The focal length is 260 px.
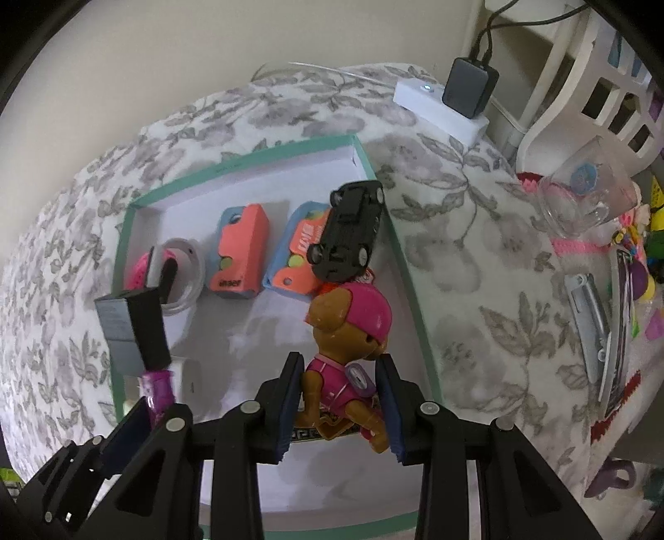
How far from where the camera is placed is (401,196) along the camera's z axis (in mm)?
204

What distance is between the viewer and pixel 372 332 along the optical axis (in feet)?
0.370

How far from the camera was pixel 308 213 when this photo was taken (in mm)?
175

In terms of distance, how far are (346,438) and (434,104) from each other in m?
0.332

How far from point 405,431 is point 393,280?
12.1 centimetres

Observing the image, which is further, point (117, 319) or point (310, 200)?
point (310, 200)

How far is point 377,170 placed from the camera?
0.698 feet

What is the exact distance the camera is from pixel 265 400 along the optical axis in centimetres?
8.7

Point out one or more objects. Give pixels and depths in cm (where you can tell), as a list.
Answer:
- pink outfit (330,382): 10.8 cm
- upturned black toy car (351,233): 14.9 cm
- grey adapter (469,89)
- glass mug (581,195)

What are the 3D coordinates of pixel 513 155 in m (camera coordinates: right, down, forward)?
(0.276, -0.214, 0.284)

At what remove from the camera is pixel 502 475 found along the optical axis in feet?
0.147

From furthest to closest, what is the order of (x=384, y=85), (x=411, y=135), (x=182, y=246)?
(x=384, y=85) → (x=411, y=135) → (x=182, y=246)

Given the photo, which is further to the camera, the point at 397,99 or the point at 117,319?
the point at 397,99

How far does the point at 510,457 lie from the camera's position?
50 mm

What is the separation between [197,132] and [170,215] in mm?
140

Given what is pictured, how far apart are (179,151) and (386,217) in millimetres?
272

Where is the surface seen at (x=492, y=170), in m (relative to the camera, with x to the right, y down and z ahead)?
(0.169, -0.133, 0.217)

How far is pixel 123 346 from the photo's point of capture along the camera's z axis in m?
0.109
